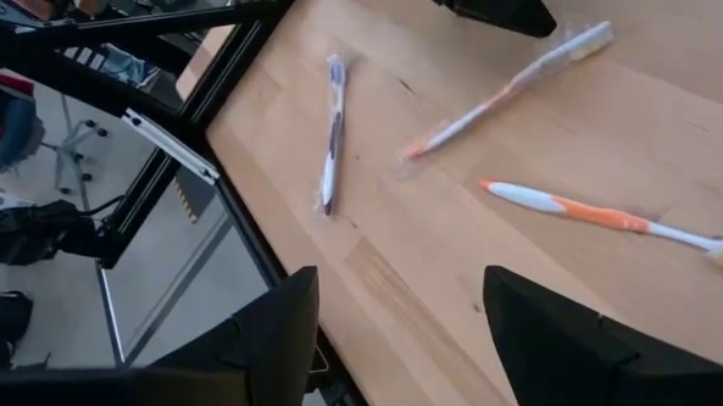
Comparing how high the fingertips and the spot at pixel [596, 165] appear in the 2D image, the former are lower.
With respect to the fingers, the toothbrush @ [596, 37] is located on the right.
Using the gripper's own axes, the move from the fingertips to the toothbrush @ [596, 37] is 16.5 cm right, 7.9 cm up and 23.8 cm forward.
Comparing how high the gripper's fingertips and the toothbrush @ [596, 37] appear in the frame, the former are lower.
